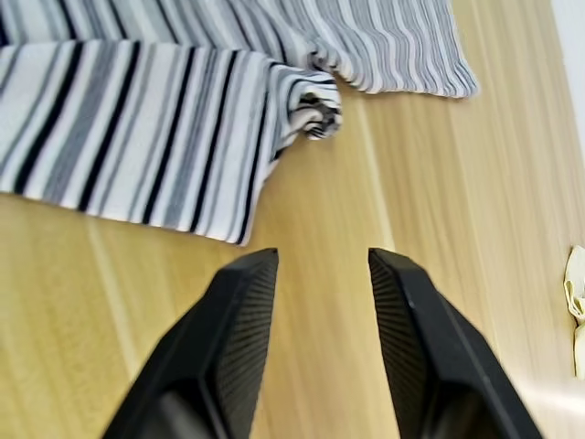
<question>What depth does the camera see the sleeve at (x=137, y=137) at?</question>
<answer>12.3 cm</answer>
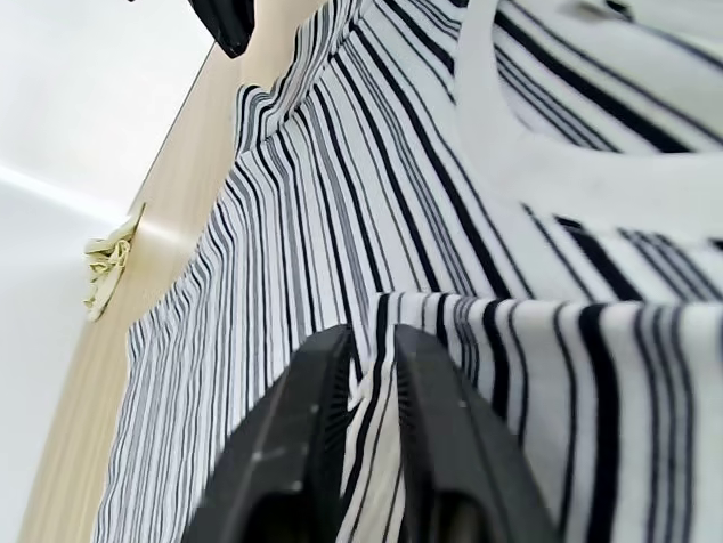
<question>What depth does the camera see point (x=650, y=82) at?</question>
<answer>8.3 cm</answer>
